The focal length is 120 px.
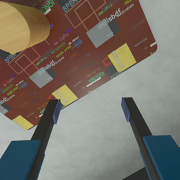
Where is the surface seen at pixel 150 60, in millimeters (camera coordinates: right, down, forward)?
(133, -64, 266)

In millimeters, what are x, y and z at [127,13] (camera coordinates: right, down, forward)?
(69, -138, 221)

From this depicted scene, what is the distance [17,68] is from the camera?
10.89 inches

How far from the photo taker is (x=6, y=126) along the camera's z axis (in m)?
0.370

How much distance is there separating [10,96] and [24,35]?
206mm

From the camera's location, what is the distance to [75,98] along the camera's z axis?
1.030ft

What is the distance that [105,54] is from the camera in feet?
0.848

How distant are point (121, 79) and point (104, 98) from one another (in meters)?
0.067

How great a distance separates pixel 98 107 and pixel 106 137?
0.122 m

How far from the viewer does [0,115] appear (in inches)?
13.72

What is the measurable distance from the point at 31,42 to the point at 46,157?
0.409 metres

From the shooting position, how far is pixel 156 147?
8.5 cm

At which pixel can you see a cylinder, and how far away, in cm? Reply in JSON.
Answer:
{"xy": [14, 25], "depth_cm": 15.5}

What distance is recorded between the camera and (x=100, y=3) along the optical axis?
215 millimetres

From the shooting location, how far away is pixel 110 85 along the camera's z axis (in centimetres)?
29.7
